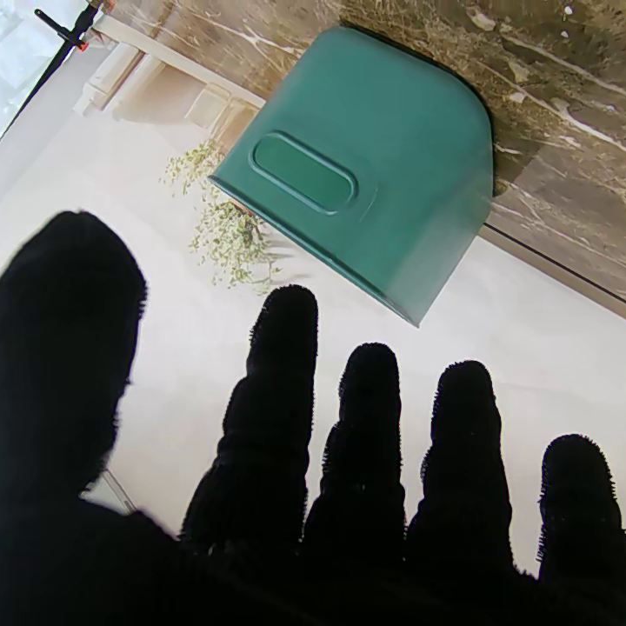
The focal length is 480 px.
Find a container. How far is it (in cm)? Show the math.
Location: (370, 175)
Edge pixels: (311, 254), (444, 66)
Span in the image = √((444 - 311)² + (254 - 66)²) = 230 px
Actual span ≈ 14.8 cm
Depth = focal length · actual span / span in the image = 480 · 14.8 / 230 = 30.9 cm
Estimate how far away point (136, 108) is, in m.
0.915
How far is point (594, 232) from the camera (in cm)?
38.7
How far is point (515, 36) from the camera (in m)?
0.239
